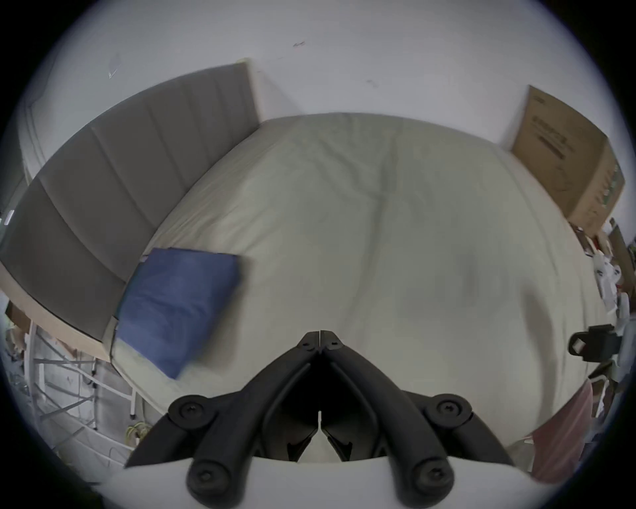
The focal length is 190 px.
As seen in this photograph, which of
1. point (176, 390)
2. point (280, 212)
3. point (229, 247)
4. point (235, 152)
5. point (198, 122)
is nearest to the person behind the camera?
point (176, 390)

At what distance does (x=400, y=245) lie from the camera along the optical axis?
280 millimetres

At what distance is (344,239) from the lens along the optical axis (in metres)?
0.294

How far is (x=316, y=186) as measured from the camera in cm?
38.0

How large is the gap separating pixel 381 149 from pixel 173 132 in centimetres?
61.0

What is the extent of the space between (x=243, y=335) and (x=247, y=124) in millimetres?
888

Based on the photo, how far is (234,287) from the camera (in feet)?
0.841

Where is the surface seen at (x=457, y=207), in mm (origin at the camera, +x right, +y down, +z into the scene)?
(297, -101, 324)

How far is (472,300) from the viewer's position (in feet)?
0.705

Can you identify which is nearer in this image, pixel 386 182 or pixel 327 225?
pixel 327 225

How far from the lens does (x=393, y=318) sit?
0.713 ft

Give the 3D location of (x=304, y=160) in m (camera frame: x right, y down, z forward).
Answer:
(-0.035, -0.252, 0.458)

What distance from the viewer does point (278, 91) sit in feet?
2.300

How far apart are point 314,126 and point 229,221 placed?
21.77 inches

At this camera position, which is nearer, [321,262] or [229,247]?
[321,262]

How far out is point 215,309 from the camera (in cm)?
22.0

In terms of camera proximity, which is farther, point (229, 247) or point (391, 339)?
point (229, 247)

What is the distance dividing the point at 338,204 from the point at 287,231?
108 millimetres

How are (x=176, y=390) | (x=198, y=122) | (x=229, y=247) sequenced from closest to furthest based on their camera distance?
(x=176, y=390) < (x=229, y=247) < (x=198, y=122)

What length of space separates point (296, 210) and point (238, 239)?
0.119 m

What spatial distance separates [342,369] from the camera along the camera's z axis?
70 millimetres

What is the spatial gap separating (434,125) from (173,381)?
1.265m

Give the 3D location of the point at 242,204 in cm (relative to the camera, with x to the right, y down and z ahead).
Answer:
(-16.0, -10.8, 37.0)
